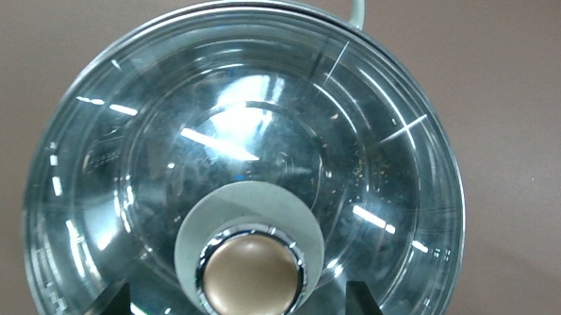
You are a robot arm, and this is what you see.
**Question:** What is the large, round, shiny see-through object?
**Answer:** A glass pot lid

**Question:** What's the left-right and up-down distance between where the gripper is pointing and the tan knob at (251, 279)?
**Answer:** right 0.2 inches / up 0.6 inches

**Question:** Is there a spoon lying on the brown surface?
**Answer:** No, there is no spoon on the brown surface.

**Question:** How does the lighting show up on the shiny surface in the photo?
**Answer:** As bright white reflections and glare

